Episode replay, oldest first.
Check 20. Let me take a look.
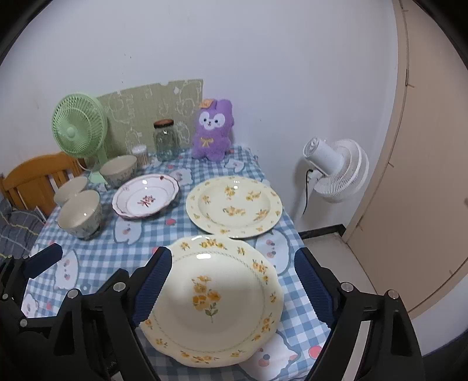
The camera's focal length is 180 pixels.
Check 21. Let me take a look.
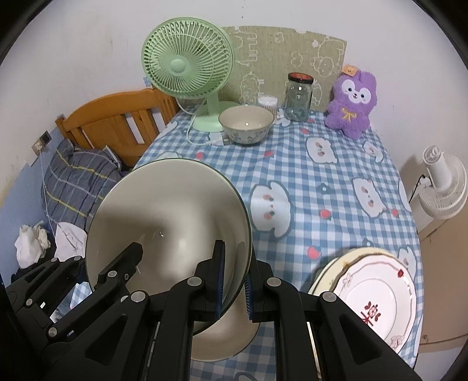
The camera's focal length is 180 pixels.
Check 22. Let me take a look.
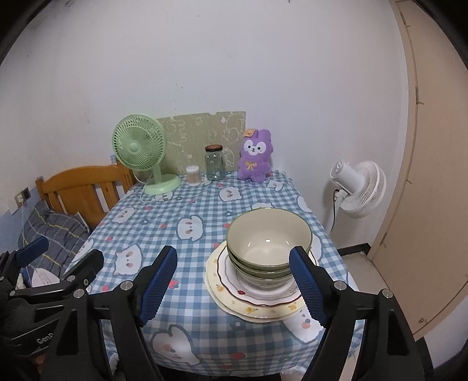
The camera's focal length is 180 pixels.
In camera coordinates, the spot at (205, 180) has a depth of 30.0 in.
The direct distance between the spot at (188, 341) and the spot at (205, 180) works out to 24.7 in.
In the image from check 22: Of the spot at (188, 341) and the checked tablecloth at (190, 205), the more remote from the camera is the checked tablecloth at (190, 205).
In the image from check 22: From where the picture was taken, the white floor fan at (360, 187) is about 26.0 in away.
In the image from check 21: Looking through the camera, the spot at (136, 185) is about 5.3 in away.
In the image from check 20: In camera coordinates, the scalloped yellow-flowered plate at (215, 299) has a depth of 9.5 in.
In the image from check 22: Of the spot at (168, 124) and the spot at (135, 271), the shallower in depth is the spot at (135, 271).
